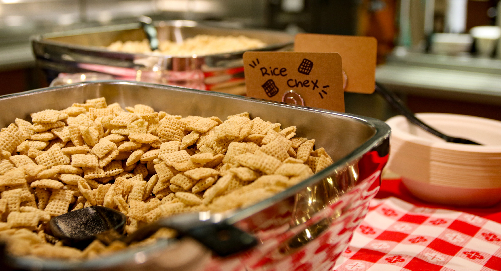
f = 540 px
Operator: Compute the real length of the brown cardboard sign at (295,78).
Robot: The longest measurement of the brown cardboard sign at (295,78) is around 3.4 in.
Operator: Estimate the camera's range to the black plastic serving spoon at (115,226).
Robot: The black plastic serving spoon at (115,226) appears at a camera distance of 14.9 in.
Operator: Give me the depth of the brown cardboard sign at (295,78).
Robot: The estimated depth of the brown cardboard sign at (295,78) from the camera is 18.5 in.
